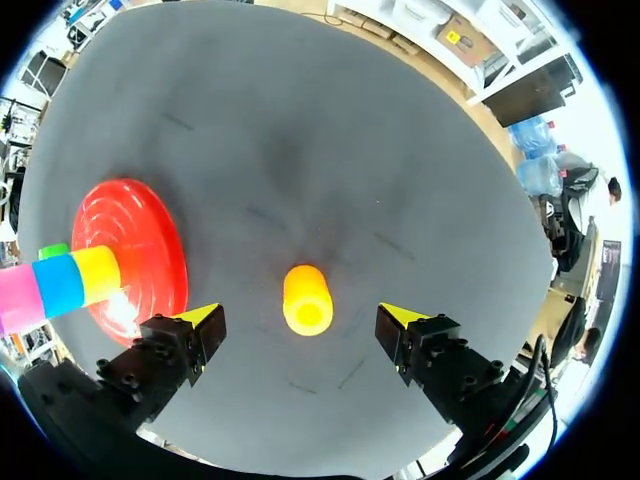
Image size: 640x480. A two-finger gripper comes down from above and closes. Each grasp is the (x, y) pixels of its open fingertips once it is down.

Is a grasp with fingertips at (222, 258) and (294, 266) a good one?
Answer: No

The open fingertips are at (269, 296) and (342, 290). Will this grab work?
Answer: Yes

